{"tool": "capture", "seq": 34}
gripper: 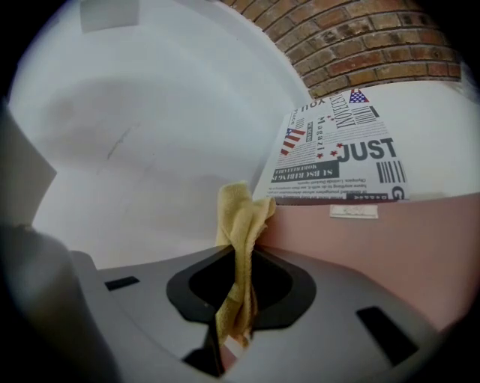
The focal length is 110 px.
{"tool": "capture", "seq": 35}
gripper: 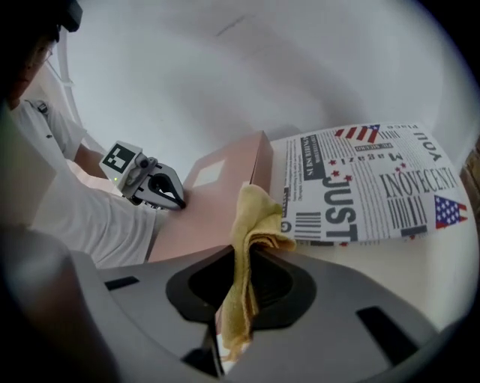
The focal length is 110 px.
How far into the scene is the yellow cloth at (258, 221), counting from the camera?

~4.5 inches

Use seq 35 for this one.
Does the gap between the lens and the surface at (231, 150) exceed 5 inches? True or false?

true

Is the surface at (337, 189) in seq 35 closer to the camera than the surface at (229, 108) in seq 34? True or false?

true

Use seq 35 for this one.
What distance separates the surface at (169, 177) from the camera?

~8.7 inches

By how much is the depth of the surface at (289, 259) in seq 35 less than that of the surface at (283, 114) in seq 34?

10.8 inches

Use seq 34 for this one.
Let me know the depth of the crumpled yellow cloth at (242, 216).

~4.3 inches

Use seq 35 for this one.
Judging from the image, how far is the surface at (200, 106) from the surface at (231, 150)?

~10.5 inches

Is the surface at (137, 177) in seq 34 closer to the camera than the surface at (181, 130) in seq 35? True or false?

true

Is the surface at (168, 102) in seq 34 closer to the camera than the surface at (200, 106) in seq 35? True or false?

true

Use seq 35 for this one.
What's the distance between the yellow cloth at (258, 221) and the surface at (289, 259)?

~2.0 inches

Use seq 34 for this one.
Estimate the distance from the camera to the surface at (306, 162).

~5.7 inches

